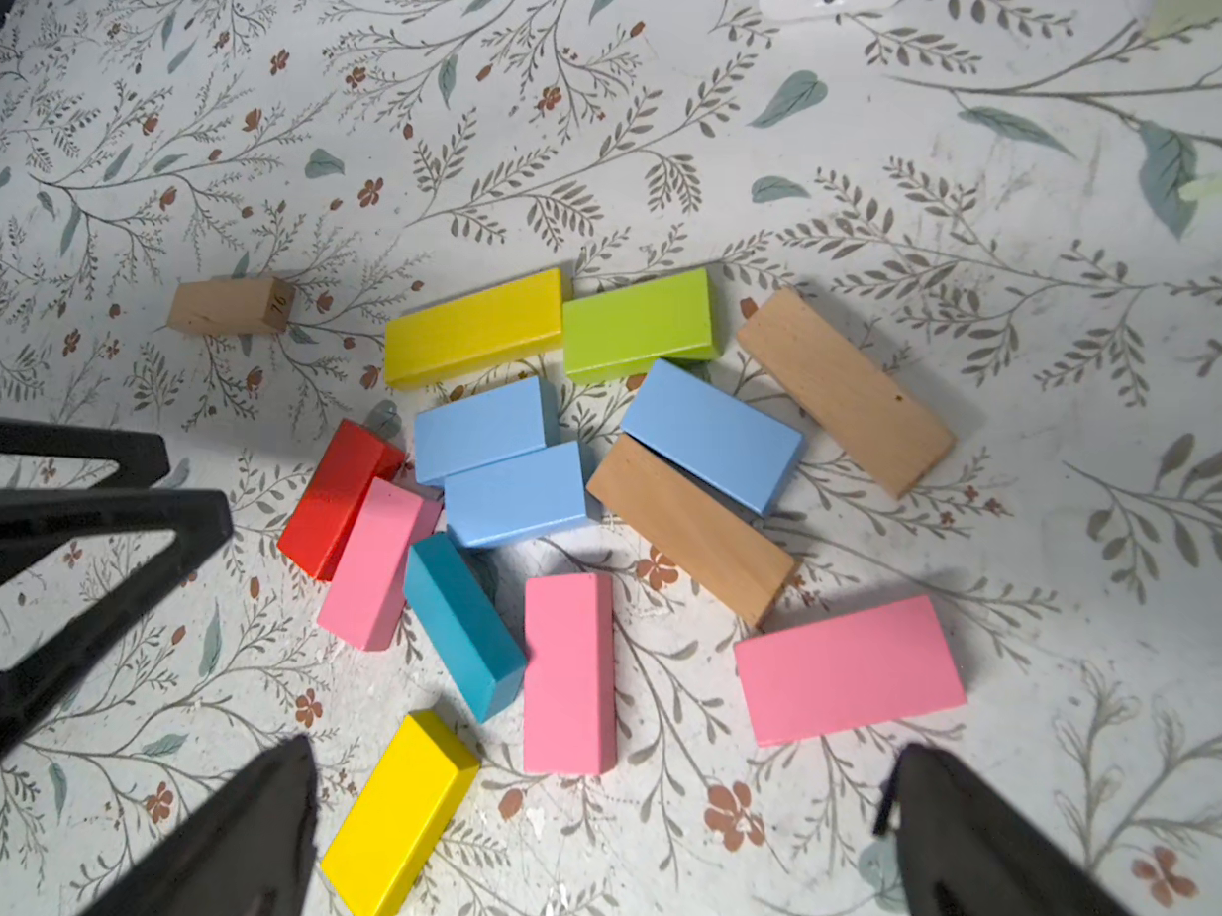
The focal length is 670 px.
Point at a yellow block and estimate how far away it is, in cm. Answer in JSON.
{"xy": [402, 814], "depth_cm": 23.7}
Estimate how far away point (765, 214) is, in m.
0.265
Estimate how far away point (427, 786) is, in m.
0.237
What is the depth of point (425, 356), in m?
0.294
